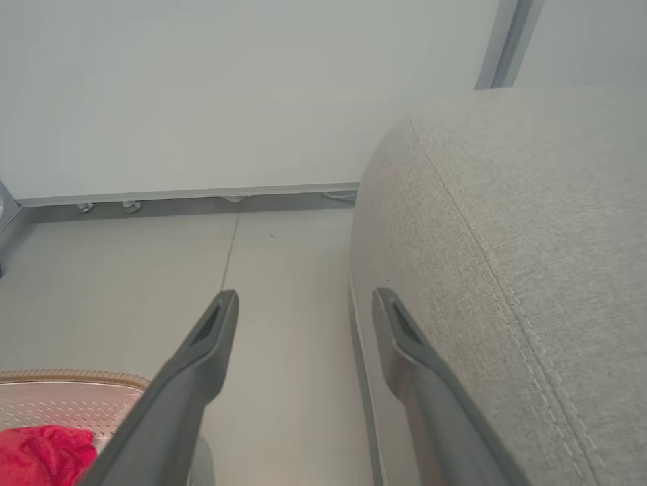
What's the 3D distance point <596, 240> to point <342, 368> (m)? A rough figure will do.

about 0.38 meters

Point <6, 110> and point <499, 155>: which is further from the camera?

point <6, 110>

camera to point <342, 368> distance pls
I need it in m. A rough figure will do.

about 0.49 meters

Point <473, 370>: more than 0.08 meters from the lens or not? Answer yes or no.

yes

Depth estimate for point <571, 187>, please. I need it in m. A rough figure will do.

about 0.21 meters

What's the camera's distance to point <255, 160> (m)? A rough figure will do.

about 0.69 meters

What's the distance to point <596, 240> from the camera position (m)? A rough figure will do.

about 0.18 meters

